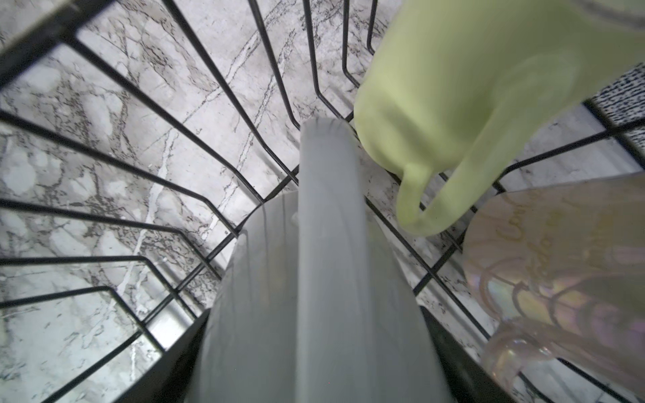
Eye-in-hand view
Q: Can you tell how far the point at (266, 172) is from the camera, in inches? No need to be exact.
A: roughly 7 inches
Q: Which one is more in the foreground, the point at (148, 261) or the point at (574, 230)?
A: the point at (574, 230)
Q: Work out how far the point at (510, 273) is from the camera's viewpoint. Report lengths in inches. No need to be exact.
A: roughly 5 inches
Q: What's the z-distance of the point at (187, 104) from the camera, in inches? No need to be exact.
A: roughly 7 inches
